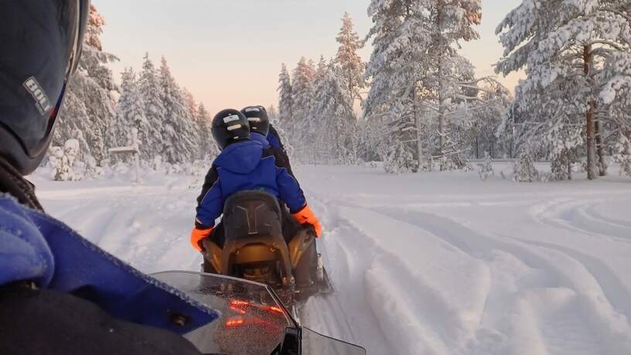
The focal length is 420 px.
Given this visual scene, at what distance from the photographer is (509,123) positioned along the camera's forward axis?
1415cm

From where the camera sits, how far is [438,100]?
2014cm

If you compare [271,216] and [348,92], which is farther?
[348,92]

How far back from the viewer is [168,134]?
3922 cm

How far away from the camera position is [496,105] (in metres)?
19.1

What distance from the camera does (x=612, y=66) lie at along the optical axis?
11656 millimetres

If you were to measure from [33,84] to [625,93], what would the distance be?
13.9m

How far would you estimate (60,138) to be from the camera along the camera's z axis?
811 inches

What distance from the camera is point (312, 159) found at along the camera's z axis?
185ft

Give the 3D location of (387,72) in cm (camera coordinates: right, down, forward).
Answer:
(346, -509, 2041)

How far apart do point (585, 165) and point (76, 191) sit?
16392 millimetres

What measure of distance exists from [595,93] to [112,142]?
1353 inches

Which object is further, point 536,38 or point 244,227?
point 536,38

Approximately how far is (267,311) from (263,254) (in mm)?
1561

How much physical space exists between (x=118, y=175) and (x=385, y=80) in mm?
13561

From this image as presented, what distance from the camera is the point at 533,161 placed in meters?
13.3

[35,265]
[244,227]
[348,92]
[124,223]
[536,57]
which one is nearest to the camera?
[35,265]

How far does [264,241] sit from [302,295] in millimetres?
764

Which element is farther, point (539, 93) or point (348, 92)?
point (348, 92)

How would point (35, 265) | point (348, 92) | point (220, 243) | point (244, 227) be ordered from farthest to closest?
point (348, 92) → point (220, 243) → point (244, 227) → point (35, 265)

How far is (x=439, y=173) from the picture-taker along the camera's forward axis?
18438 mm

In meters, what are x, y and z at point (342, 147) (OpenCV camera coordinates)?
(2.76, -3.03, 42.41)

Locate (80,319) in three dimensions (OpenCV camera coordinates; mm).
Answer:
(-341, 206, 613)
